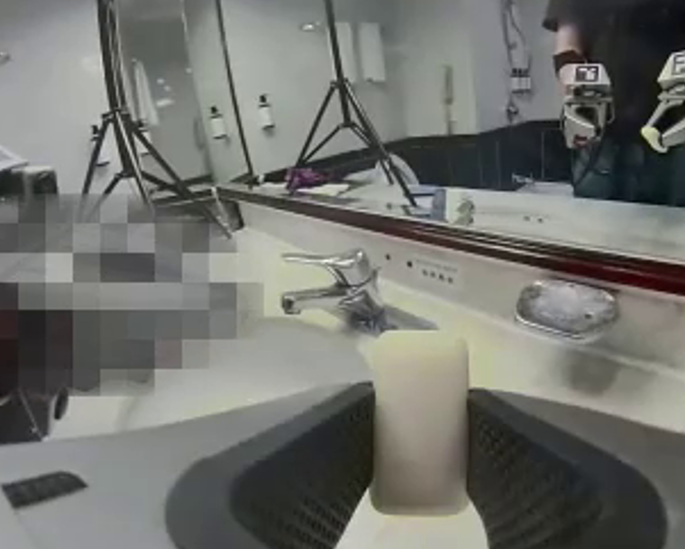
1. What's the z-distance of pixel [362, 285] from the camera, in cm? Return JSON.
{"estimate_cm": 51.3}
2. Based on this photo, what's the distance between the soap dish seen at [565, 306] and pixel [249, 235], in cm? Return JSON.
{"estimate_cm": 95.6}
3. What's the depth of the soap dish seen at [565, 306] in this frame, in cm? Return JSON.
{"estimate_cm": 31.7}
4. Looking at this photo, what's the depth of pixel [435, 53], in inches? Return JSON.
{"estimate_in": 69.0}
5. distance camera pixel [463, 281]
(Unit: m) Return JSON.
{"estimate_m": 0.479}
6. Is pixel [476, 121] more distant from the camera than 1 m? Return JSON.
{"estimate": true}
